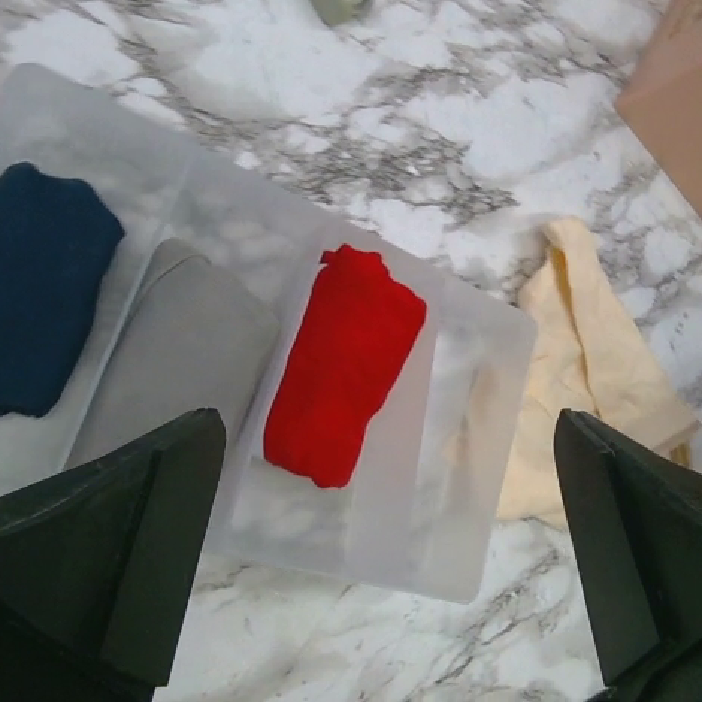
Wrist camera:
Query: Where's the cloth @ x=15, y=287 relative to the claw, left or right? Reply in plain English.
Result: Left, as far as I can tell.
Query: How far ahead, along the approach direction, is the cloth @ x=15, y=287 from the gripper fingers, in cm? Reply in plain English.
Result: 9.8 centimetres along the approach axis.
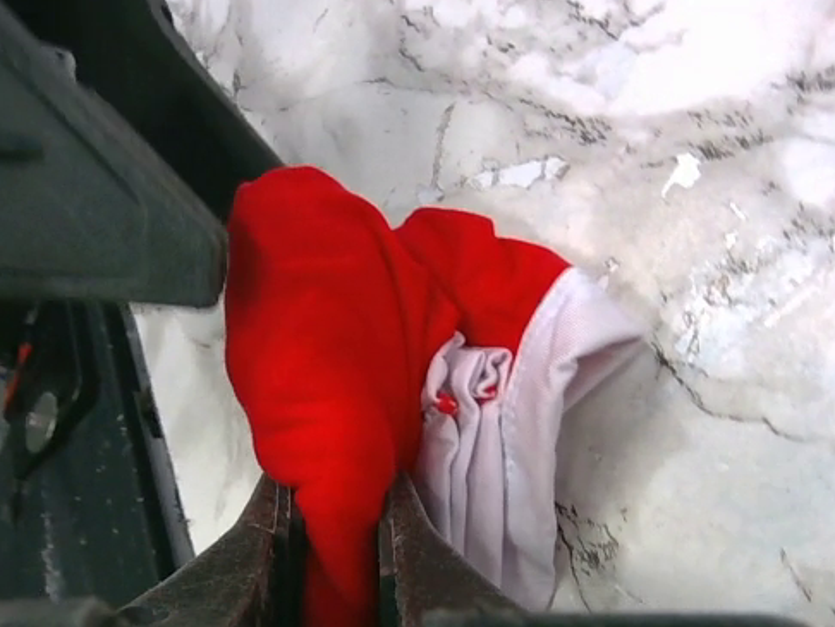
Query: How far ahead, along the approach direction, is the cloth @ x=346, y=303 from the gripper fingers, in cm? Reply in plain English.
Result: 1.7 centimetres along the approach axis.
